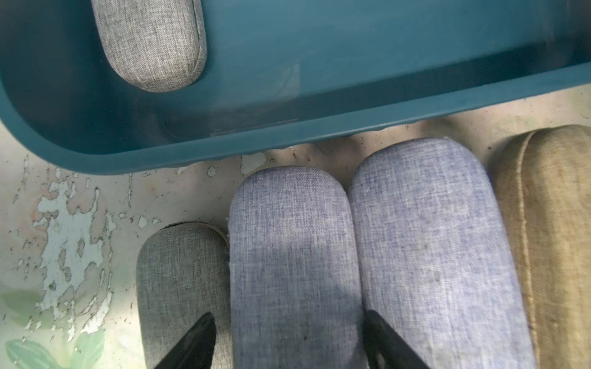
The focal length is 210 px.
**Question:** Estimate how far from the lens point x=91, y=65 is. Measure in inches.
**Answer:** about 5 inches

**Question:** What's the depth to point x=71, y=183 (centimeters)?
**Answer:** about 16 centimeters

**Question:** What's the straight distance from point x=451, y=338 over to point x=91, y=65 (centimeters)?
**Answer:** about 23 centimeters

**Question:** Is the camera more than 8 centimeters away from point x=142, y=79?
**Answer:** yes

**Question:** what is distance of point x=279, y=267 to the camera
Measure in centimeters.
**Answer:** about 9 centimeters

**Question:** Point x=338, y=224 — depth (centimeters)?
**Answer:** about 9 centimeters

